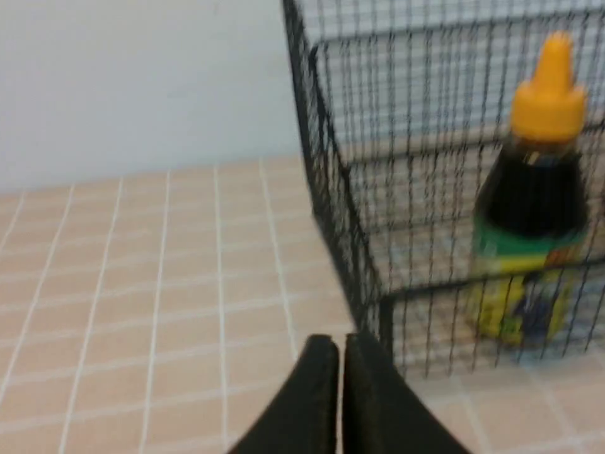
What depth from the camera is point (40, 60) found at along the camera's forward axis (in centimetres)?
53.6

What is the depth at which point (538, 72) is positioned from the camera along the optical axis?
0.842 ft

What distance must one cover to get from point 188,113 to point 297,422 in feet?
1.778

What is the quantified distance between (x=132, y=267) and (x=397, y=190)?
9.81 inches

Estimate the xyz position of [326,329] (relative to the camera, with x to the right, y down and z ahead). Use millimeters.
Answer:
(17, 72, 400)

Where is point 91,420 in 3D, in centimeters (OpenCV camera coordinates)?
(-12.8, 11.8, 35.4)

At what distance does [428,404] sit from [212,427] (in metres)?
0.130

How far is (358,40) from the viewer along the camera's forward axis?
0.562m

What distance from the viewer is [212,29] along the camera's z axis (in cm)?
54.4

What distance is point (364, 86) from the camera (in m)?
0.593

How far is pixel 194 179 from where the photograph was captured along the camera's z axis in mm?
594

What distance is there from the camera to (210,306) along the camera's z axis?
0.432 meters

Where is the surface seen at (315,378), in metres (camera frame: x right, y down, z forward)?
(0.002, 0.025, 0.094)

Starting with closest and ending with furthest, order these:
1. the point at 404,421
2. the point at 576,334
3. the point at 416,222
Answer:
the point at 404,421 < the point at 576,334 < the point at 416,222

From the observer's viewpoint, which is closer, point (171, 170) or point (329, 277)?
point (329, 277)

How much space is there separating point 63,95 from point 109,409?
329 mm

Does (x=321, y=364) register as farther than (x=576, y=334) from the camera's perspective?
No

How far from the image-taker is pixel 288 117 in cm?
61.1

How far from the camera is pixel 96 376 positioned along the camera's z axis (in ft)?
1.259

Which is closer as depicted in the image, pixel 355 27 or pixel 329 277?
pixel 329 277

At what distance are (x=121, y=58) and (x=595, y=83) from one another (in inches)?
20.40

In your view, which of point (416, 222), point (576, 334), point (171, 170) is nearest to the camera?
point (576, 334)

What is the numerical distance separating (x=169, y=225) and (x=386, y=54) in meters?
0.275
